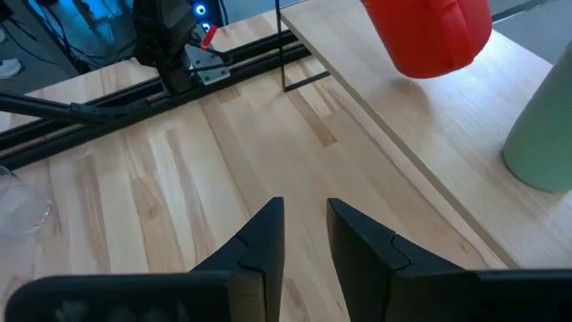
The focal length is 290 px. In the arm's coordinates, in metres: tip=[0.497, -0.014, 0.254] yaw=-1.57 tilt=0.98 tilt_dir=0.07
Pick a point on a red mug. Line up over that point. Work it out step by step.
Red mug: pixel (433, 31)
Going straight down, the gripper lands at: (319, 314)
Error right in the image ≈ 0.105 m
Error up in the image ≈ 0.173 m
Image right, in the arm's axes = (cos(yaw), sin(yaw)) = (cos(-1.57), sin(-1.57)) = (0.001, -1.000)
Image up, in the arm's axes = (-sin(yaw), cos(yaw)) = (1.000, 0.001)
Move = error right · image right + error up · image up = 0.105 · (0.001, -1.000) + 0.173 · (1.000, 0.001) = (0.173, -0.105) m
Target = tip + move = (0.497, -0.014) + (0.173, -0.105) = (0.670, -0.119) m
Distance to move = √(0.173² + (-0.105)²) = 0.202 m
Lined up to begin with (within 0.02 m)? 0.202 ≥ 0.02, so no
